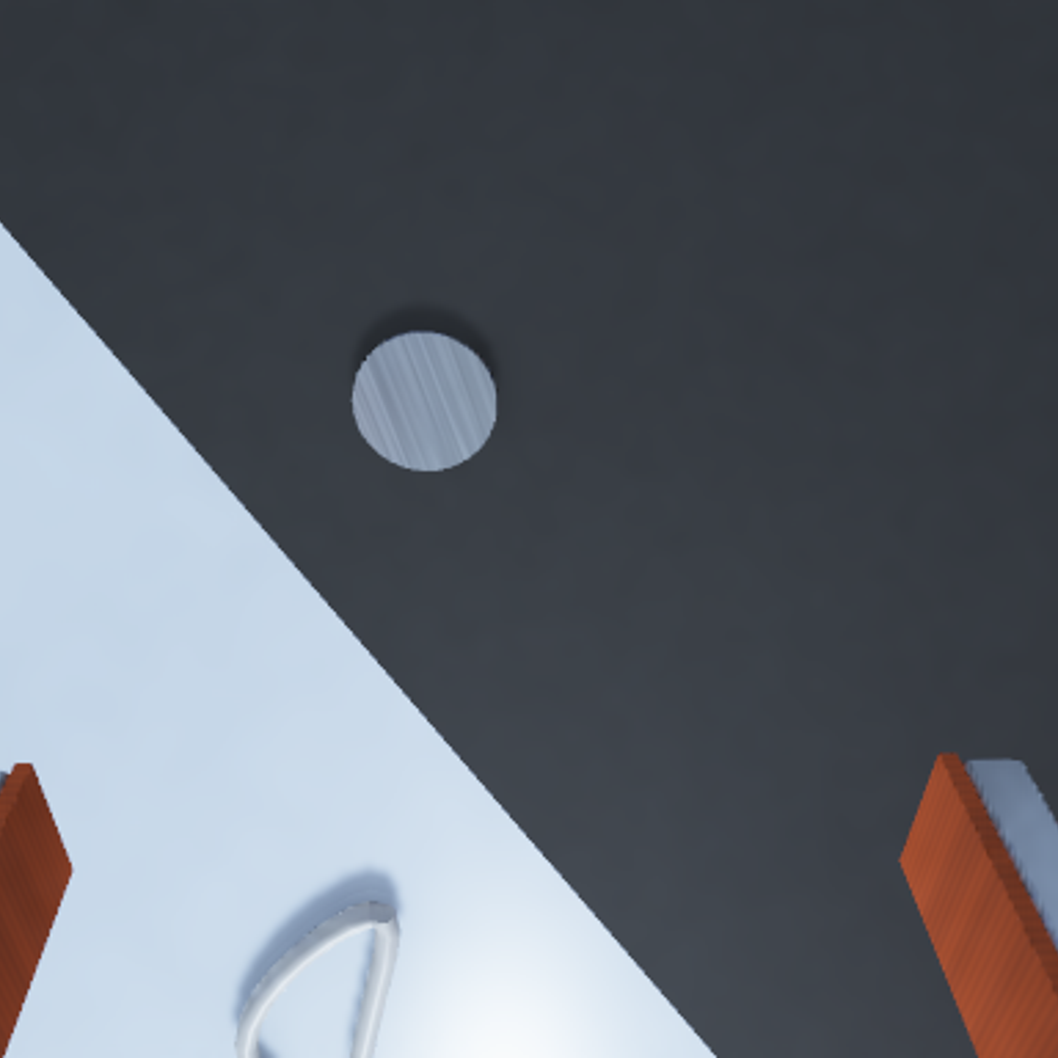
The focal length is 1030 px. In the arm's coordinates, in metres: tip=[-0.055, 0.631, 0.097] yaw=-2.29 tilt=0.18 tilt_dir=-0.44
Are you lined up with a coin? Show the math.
Coin: at (425, 400)
Going straight down, the gripper lands at: (499, 569)
Offset right in the image ~ -0.012 m
Offset up in the image ~ 0.033 m
Image right, in the arm's axes = (cos(yaw), sin(yaw)) = (cos(-2.29), sin(-2.29)) = (-0.659, -0.752)
Image up, in the arm's axes = (-sin(yaw), cos(yaw)) = (0.752, -0.659)
Move = offset right * image right + offset up * image up = -0.012 * (-0.659, -0.752) + 0.033 * (0.752, -0.659) = (0.033, -0.013) m
Target = tip + move = (-0.055, 0.631) + (0.033, -0.013) = (-0.022, 0.618) m
Distance to move = sqrt(0.033**2 + (-0.013)**2) = 0.035 m
Lined up (within 0.02 m)? 0.035 >= 0.02, so no
